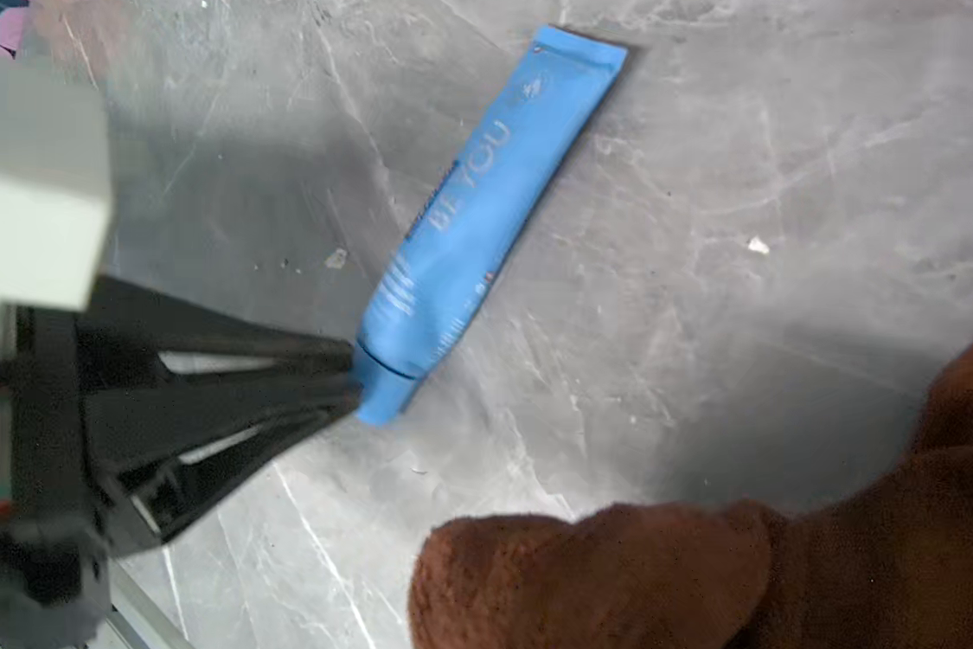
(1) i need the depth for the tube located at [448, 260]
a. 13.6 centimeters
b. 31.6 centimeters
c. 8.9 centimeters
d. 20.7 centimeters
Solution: d
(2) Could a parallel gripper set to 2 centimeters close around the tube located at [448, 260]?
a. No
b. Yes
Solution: a
